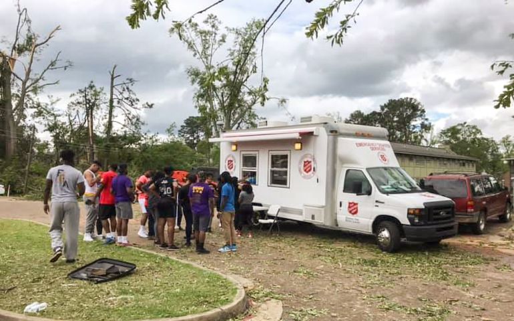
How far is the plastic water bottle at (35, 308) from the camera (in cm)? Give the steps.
Edge pixels: (24, 308), (47, 306)
Real size ≈ 25.1 cm
Apparent size = sqrt((47 - 24)^2 + (308 - 306)^2) = 23 px
Focal length ≈ 440 px
Distance = focal length * real size / apparent size = 440 * 25.1 / 23 = 480.2 cm
